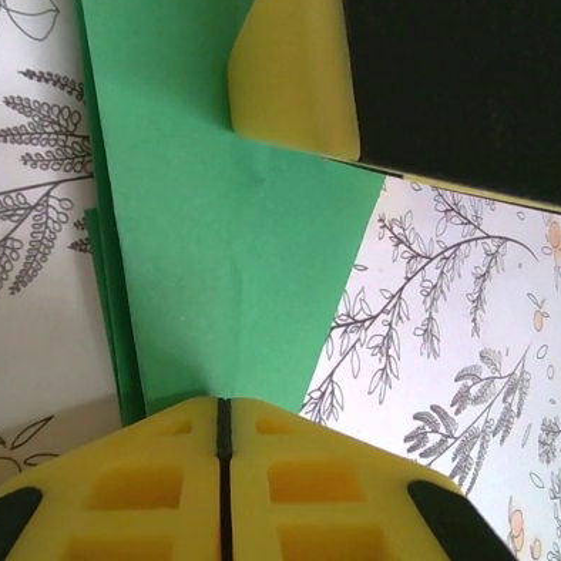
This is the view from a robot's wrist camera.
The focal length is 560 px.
Along the approach direction, how far is the green paper at (239, 232) past the fingertips?
A. 7.5 centimetres B. 3.0 centimetres C. 4.7 centimetres D. 1.8 centimetres
Answer: B.
teleop check: sideways distance from claw to the green paper at (239, 232)?
Answer: Right: 0.3 centimetres.
To aim the TCP right at the green paper at (239, 232), is that up or down in the image?
A. down B. up
Answer: B.
